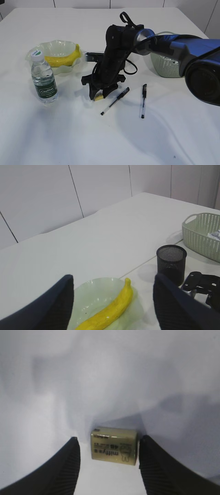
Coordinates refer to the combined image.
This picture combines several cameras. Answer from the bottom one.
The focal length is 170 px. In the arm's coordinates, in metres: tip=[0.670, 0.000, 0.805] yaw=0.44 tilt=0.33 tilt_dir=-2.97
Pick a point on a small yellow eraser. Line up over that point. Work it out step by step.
Small yellow eraser: pixel (114, 447)
Spot straight below the gripper: (108, 441)
Error right in the image ≈ 0.007 m
Error up in the image ≈ 0.002 m
Image right, in the arm's axes = (cos(yaw), sin(yaw)) = (cos(0.44), sin(0.44)) = (0.905, 0.426)
Image up, in the arm's axes = (-sin(yaw), cos(yaw)) = (-0.426, 0.905)
Move = error right * image right + error up * image up = 0.007 * (0.905, 0.426) + 0.002 * (-0.426, 0.905) = (0.005, 0.005) m
Goal = tip + move = (0.670, 0.000) + (0.005, 0.005) = (0.675, 0.005) m
Distance to move = sqrt(0.005^2 + 0.005^2) = 0.007 m
Lined up before moving (within 0.02 m)? 0.007 < 0.02, so yes
